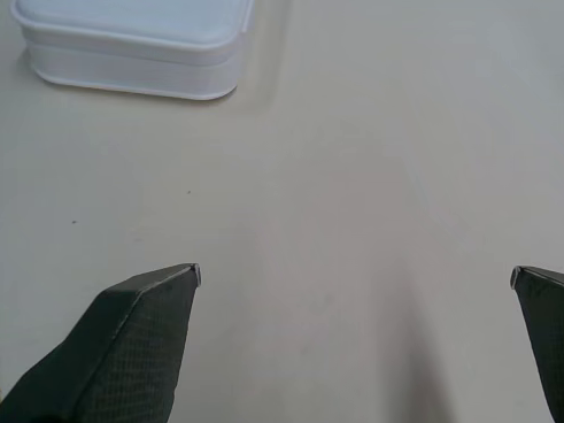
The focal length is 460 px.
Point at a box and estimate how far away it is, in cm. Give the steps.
Pixel: (140, 38)
Endpoints: (25, 43), (244, 43)
Size in pixels = 244 - 25 = 219 px
Physical size ≈ 7.7 cm
Depth = focal length · physical size / size in pixels = 460 · 7.7 / 219 = 16.2 cm
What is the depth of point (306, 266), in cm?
14.5
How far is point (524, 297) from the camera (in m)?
0.097
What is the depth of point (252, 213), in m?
0.153
